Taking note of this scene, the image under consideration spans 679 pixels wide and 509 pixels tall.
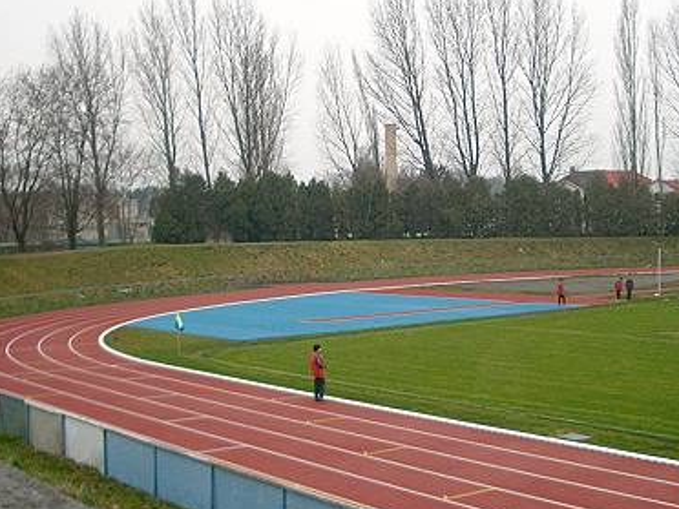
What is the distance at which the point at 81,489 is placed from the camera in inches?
575

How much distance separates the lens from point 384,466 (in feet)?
55.5

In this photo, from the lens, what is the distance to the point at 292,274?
61512mm

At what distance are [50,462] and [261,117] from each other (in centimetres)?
6038

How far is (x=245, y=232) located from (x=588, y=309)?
35450 millimetres

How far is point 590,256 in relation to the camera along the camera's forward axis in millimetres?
72127

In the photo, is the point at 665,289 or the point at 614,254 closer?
the point at 665,289

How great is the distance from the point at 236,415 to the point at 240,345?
1204 cm

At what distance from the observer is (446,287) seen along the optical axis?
2189 inches

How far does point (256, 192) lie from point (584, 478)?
58153 mm

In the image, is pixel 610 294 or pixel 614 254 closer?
pixel 610 294

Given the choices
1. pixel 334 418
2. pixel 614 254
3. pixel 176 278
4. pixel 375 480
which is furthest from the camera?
pixel 614 254

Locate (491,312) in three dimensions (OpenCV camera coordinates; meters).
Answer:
(6.58, 2.52, 41.95)

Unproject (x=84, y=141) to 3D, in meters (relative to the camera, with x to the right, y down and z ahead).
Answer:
(-17.34, -7.71, 67.09)

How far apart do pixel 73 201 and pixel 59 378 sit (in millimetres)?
40599

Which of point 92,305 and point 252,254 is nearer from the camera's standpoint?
point 92,305

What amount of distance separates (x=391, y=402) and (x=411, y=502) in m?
7.81

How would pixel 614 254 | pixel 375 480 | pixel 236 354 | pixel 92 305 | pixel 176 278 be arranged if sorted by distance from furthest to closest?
pixel 614 254, pixel 176 278, pixel 92 305, pixel 236 354, pixel 375 480

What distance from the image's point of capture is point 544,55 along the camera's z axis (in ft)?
255

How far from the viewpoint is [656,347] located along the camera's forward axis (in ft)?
97.9

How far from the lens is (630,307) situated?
1639 inches

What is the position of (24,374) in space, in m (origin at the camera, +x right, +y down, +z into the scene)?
(-9.02, 3.46, 28.26)

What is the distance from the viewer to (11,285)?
50.2m
